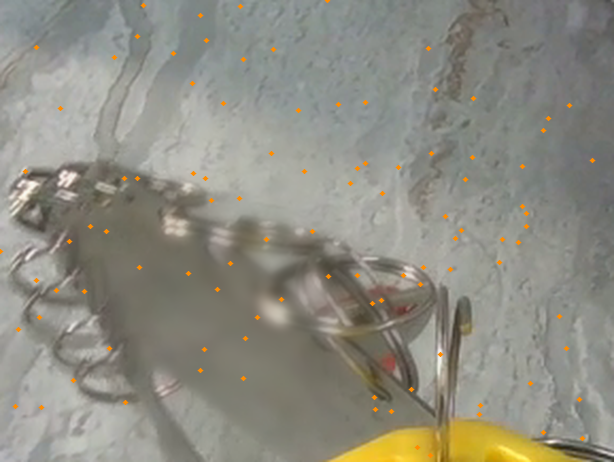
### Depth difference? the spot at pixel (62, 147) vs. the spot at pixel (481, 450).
7.5 inches.

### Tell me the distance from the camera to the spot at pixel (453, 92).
11.6 inches.

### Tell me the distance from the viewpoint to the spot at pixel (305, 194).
10.5 inches.

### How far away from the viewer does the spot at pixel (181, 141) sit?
10.9 inches.

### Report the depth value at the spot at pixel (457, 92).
11.6 inches.

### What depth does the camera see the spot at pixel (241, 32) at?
12.1 inches.

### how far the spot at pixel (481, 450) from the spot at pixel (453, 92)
8.9 inches.

